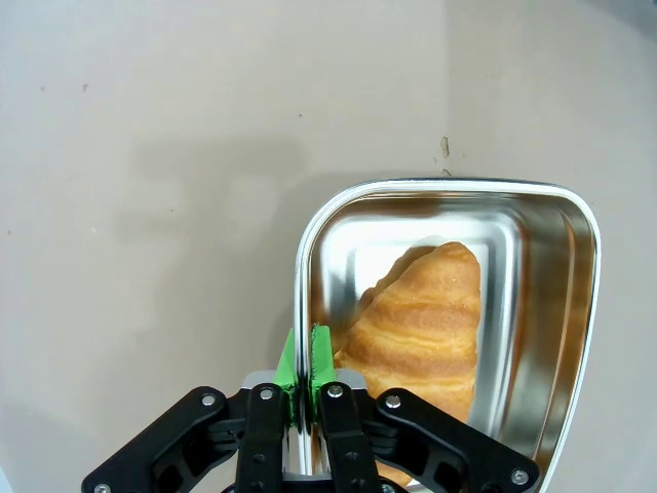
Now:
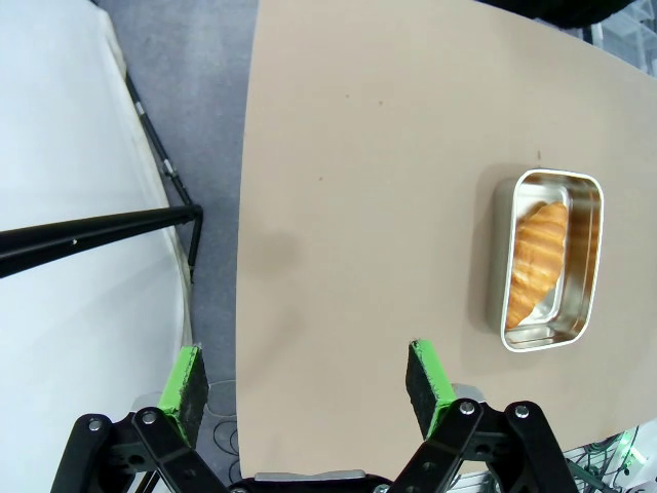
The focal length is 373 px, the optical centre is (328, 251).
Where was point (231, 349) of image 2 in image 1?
hidden
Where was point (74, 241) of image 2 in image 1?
out of view
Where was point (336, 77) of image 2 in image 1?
[31, 68]
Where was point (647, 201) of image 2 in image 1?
out of view
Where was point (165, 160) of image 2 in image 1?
hidden
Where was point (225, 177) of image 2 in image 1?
hidden
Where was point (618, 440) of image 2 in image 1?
out of view
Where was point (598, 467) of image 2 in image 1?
out of view
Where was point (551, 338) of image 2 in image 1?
out of view
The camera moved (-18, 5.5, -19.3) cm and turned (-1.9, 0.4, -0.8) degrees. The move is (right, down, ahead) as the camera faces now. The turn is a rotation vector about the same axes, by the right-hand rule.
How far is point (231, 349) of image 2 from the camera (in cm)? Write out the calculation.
Same point in image 1: hidden, so can't triangulate
Depth ≈ 124.3 cm
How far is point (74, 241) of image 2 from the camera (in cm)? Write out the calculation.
Same point in image 1: out of view, so can't triangulate
Depth ≈ 42.3 cm
